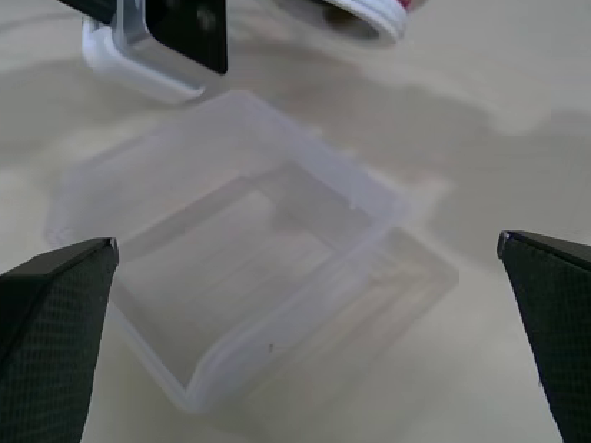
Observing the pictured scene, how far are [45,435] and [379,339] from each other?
172mm

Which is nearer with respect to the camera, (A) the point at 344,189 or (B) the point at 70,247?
(B) the point at 70,247

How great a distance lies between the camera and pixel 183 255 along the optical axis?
0.247m

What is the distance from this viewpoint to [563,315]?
0.277 ft

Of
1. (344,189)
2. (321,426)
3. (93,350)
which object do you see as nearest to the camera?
(93,350)

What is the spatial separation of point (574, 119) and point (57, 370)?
12.93 inches

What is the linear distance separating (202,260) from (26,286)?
174mm

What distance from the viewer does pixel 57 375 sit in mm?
73

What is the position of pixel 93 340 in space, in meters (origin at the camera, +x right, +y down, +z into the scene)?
(-0.033, 0.019, 0.091)

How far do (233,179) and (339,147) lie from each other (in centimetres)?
6.0

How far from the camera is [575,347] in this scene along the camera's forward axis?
8.1 centimetres

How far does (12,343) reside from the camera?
2.48 inches

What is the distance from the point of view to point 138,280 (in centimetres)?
23.6

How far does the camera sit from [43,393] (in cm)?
6.8

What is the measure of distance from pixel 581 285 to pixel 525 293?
16 mm

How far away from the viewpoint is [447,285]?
0.247 metres

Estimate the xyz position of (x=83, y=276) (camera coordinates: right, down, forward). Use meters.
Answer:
(-0.033, 0.008, 0.086)

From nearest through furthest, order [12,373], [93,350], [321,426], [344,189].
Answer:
1. [12,373]
2. [93,350]
3. [321,426]
4. [344,189]

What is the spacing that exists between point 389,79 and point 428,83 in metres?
0.023

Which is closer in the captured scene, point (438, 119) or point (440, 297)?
point (440, 297)

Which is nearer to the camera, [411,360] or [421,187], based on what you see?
[411,360]

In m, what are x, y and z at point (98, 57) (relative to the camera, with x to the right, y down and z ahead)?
(-0.063, -0.052, 0.175)

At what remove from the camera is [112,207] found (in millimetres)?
262
